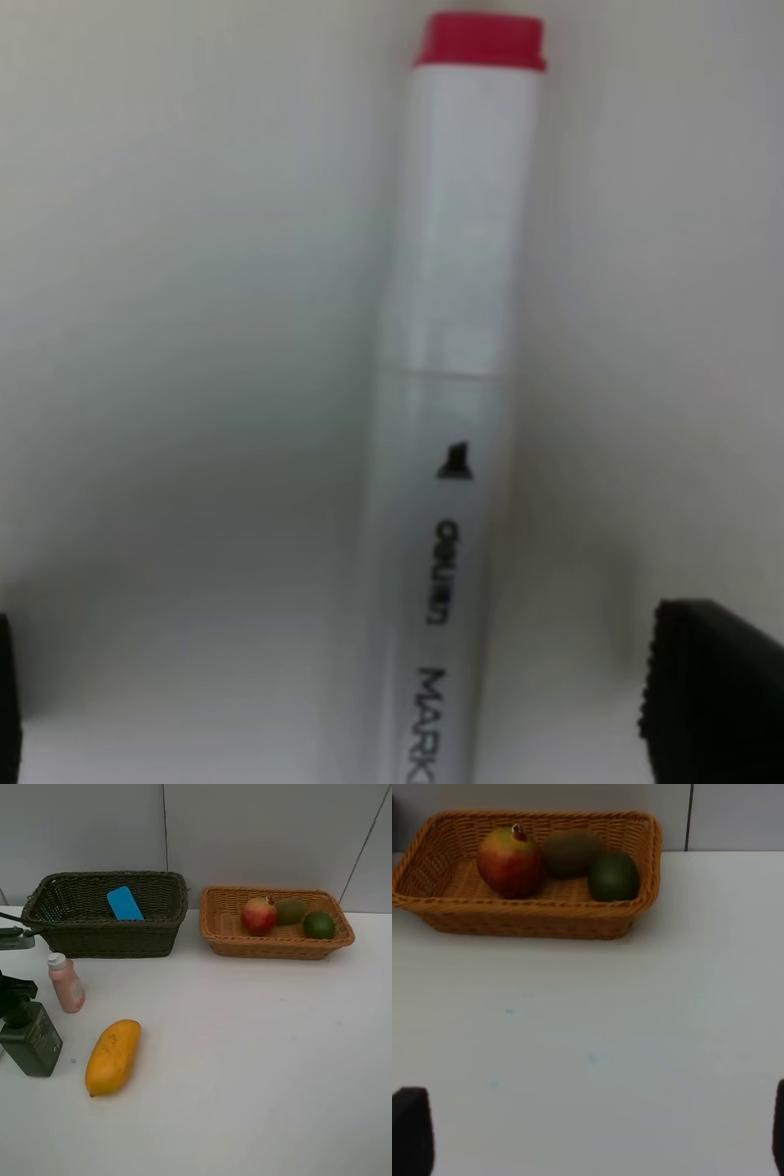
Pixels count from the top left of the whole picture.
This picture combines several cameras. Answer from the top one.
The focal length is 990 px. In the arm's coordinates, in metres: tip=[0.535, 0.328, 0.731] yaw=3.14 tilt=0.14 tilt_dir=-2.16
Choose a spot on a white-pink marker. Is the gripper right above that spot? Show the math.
White-pink marker: at (459, 410)
Going straight down, the gripper lands at: (329, 640)
Error right in the picture ≈ 0.013 m
Error up in the picture ≈ 0.033 m
Picture right, in the arm's axes = (cos(yaw), sin(yaw)) = (cos(3.14), sin(3.14)) = (-1.000, 0.002)
Picture up, in the arm's axes = (-sin(yaw), cos(yaw)) = (-0.002, -1.000)
Move = error right × picture right + error up × picture up = 0.013 × (-1.000, 0.002) + 0.033 × (-0.002, -1.000) = (-0.013, -0.033) m
Target = tip + move = (0.535, 0.328) + (-0.013, -0.033) = (0.522, 0.295) m
Length of the move = √((-0.013)² + (-0.033)²) = 0.035 m
Lined up (within 0.02 m)? 0.035 ≥ 0.02, so no
